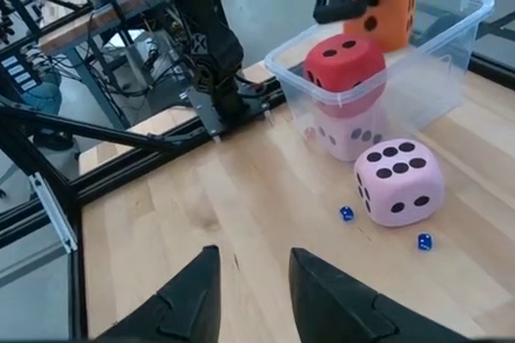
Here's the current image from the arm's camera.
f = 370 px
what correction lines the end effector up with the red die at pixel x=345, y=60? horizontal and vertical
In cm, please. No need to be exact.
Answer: 14 centimeters to the right; 6 centimeters up
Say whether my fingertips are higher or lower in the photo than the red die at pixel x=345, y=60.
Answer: lower
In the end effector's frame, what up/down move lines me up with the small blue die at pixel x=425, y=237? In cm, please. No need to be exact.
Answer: 13 centimeters down
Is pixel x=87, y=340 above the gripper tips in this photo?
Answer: no
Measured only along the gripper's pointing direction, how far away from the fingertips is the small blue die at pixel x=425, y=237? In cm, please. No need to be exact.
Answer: 29 centimeters
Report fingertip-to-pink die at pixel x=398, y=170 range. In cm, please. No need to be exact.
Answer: 36 centimeters
